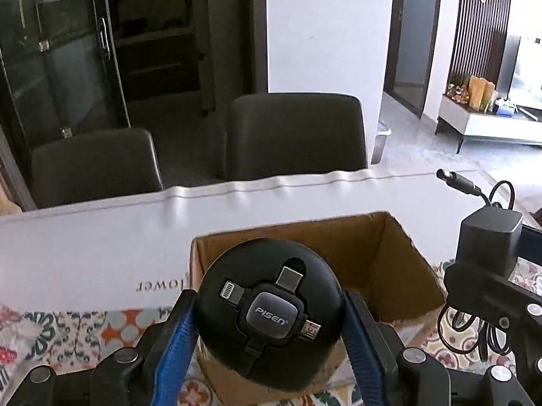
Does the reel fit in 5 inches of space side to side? Yep.
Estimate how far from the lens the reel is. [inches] 3.9 inches.
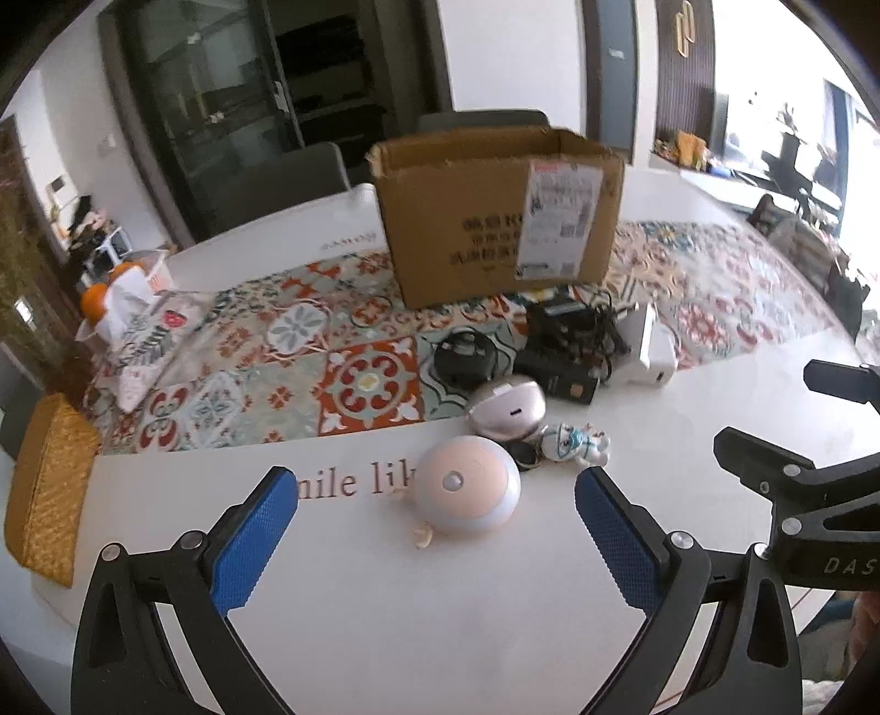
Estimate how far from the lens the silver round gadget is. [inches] 9.3 inches.
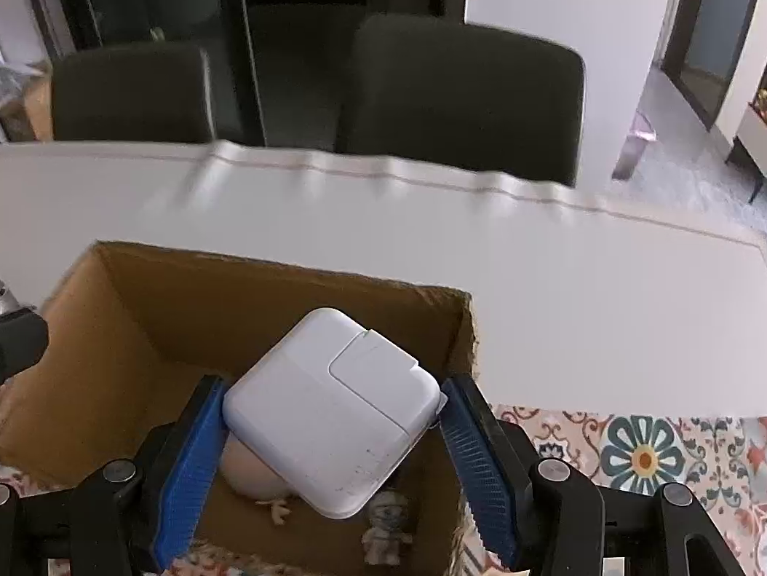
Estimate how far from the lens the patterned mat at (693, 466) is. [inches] 10.6 inches.
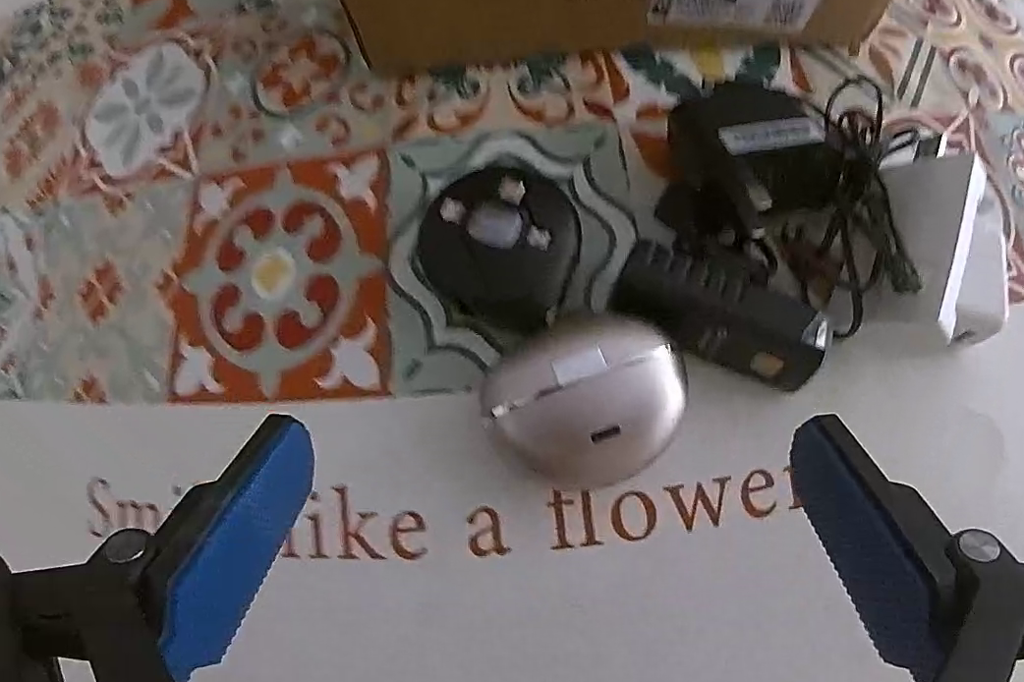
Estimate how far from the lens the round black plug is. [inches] 7.4 inches.
